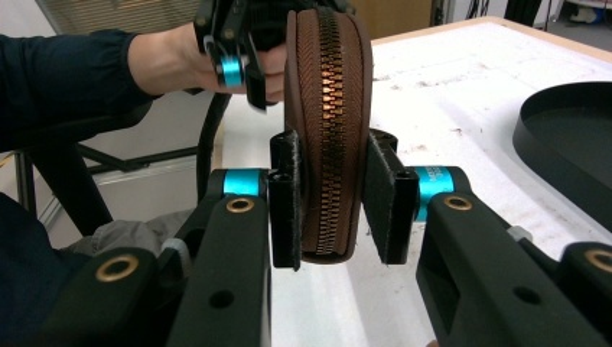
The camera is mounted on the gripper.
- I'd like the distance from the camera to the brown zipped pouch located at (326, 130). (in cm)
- 10.4 centimeters
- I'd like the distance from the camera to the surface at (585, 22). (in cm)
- 213.5 centimeters
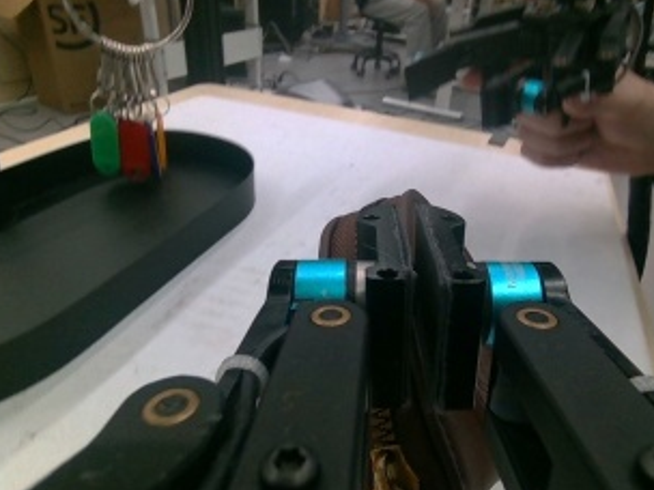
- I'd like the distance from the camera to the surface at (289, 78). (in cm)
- 278.4 centimeters
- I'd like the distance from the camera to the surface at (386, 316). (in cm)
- 8.3 centimeters
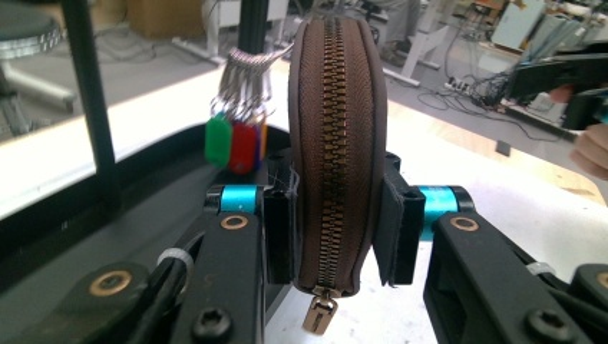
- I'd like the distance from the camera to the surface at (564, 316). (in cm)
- 4.6 centimeters
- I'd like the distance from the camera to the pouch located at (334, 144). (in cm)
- 8.5 centimeters
